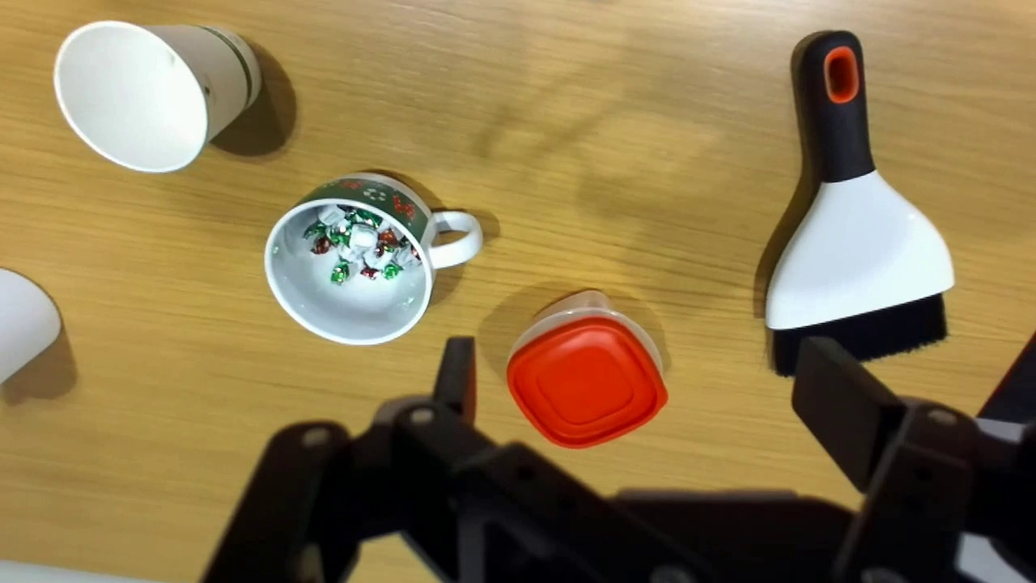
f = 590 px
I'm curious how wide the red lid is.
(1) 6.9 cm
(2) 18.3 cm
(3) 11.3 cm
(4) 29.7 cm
(3)
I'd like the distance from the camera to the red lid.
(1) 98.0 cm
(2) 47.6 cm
(2)
